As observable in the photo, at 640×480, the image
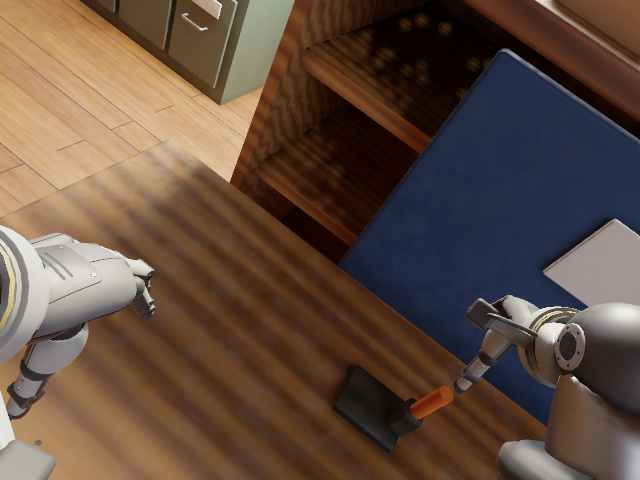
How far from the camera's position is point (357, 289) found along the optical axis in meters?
0.76

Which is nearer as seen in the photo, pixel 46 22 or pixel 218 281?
pixel 218 281

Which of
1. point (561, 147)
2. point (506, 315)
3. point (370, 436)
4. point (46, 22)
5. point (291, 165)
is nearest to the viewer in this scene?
point (506, 315)

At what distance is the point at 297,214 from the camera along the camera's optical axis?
6.195ft

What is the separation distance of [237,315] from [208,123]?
174.9 cm

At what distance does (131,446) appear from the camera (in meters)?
0.47

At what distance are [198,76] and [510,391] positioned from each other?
80.96 inches

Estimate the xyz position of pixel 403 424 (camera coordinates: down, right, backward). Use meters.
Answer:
(0.251, 0.114, -0.573)

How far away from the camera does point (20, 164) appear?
1.56 metres

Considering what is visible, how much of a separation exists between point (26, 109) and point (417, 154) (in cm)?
158.8

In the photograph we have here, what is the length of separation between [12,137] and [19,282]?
1847mm

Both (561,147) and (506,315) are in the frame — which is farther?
(561,147)

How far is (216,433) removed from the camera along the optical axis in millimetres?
513

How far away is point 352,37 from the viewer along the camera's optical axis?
3.306 ft

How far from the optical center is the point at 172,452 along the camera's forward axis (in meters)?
0.48

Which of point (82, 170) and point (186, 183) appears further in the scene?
point (82, 170)

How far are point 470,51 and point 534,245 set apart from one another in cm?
86.6

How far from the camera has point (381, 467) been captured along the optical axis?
0.57m

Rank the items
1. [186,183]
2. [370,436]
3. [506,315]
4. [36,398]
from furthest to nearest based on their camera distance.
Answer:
[186,183], [370,436], [506,315], [36,398]

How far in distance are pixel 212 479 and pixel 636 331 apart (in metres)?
0.45

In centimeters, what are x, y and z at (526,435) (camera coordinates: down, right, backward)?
(32.7, 34.6, -70.6)

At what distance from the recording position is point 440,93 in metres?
1.01

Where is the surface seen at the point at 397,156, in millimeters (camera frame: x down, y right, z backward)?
(-276, 256, -1394)
